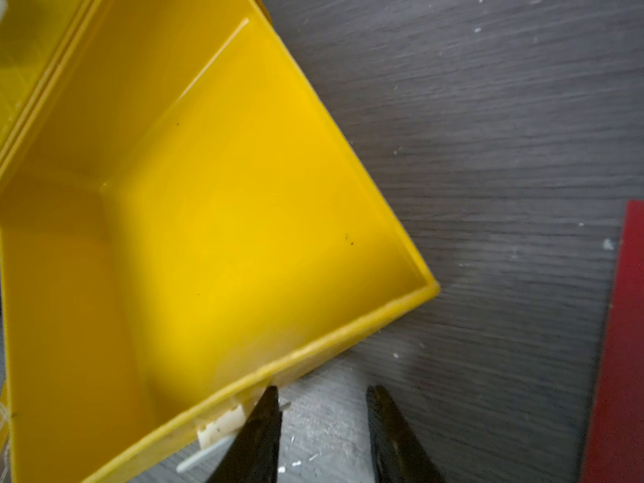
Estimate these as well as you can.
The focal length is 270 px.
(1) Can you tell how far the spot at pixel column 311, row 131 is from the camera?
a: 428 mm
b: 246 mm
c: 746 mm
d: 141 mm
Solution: d: 141 mm
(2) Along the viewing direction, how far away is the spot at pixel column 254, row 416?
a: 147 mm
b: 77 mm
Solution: b: 77 mm
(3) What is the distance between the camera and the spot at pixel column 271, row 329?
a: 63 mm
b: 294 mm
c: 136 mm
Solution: c: 136 mm
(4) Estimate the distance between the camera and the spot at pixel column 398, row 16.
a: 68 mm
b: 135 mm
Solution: b: 135 mm
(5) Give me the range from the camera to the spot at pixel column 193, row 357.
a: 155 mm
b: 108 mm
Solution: a: 155 mm
